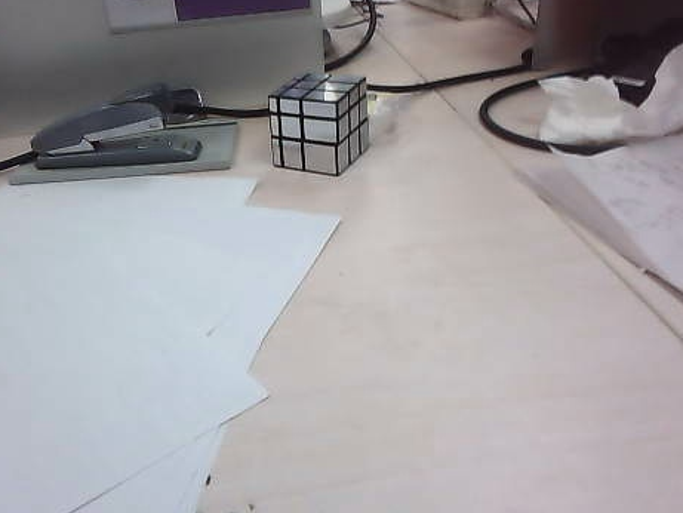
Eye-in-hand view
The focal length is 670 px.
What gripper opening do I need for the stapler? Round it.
Looks like 5 cm.

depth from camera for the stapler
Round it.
The depth is 54 cm.

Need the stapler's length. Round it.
14 cm, roughly.

